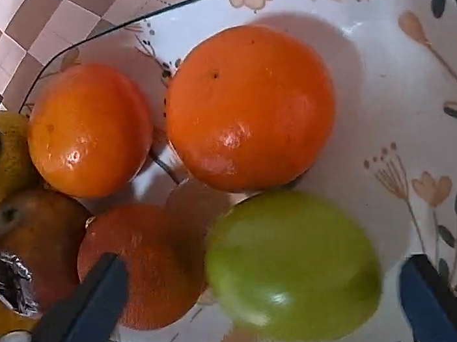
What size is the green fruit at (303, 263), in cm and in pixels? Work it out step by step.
Real size ≈ 5.2 cm
Endpoints: (220, 305), (364, 233)
Size in pixels = √((364 − 220)² + (305 − 233)²) = 161 px
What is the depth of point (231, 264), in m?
0.121
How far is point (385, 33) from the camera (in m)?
0.153
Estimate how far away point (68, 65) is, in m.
0.207
